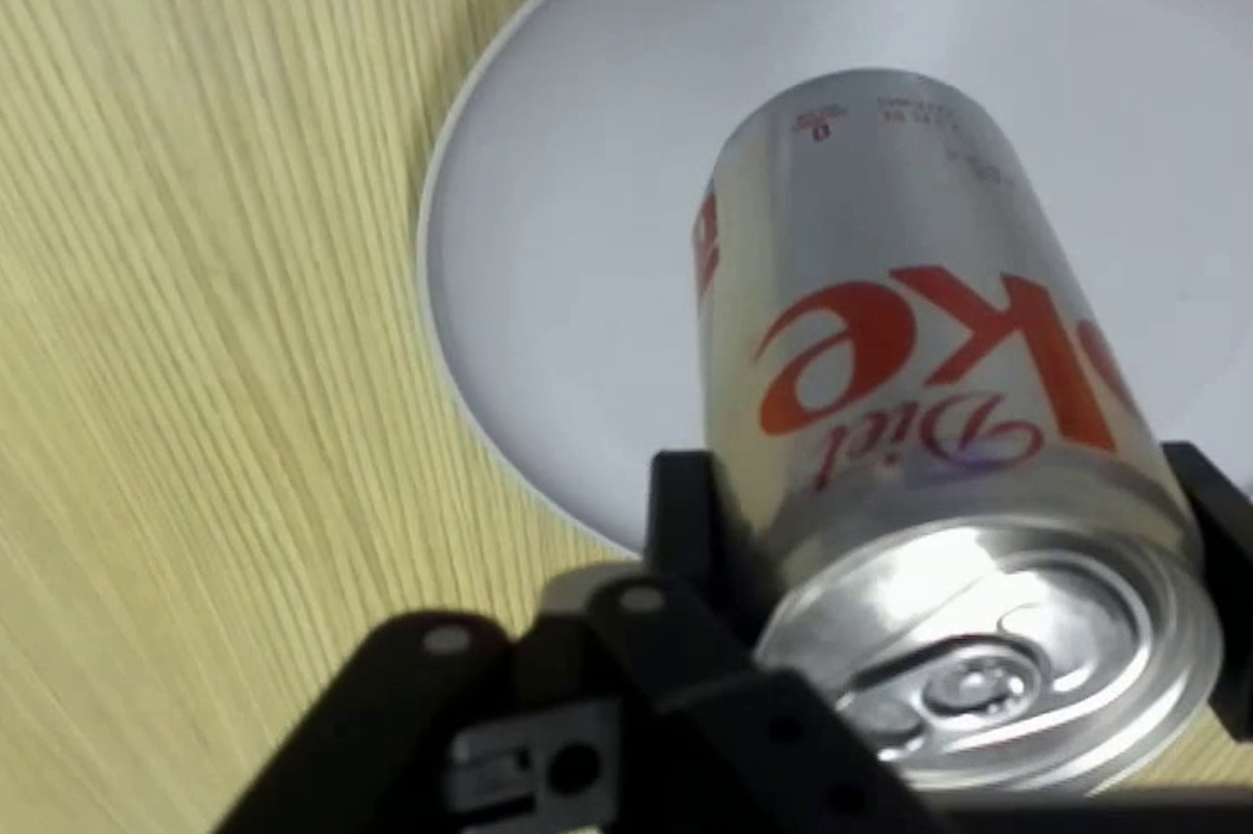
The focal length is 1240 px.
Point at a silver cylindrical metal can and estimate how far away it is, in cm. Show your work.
Pixel: (932, 445)
Edges: (726, 487), (1127, 393)
Apparent size = sqrt((1127 - 726)^2 + (487 - 393)^2) = 412 px
Real size: about 4.8 cm
Depth = focal length * real size / apparent size = 1240 * 4.8 / 412 = 14.4 cm
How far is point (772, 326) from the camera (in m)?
0.158
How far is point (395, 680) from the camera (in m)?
0.108
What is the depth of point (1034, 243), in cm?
16.6
